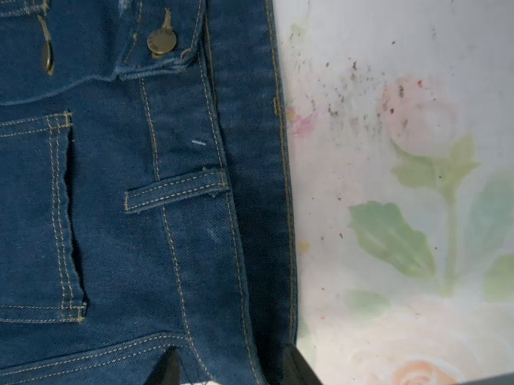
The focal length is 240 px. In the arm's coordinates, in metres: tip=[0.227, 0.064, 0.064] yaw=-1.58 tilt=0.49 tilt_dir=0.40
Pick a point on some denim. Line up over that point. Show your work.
Denim: at (89, 218)
Where the gripper would land: (242, 310)
Error right in the image ≈ -0.096 m
Error up in the image ≈ 0.049 m
Image right, in the arm's axes = (cos(yaw), sin(yaw)) = (cos(-1.58), sin(-1.58)) = (-0.009, -1.000)
Image up, in the arm's axes = (-sin(yaw), cos(yaw)) = (1.000, -0.009)
Move = error right × image right + error up × image up = -0.096 × (-0.009, -1.000) + 0.049 × (1.000, -0.009) = (0.050, 0.096) m
Goal = tip + move = (0.227, 0.064) + (0.050, 0.096) = (0.277, 0.160) m
Length of the move = √(0.050² + 0.096²) = 0.108 m
Lined up before moving (within 0.02 m)? 0.108 ≥ 0.02, so no
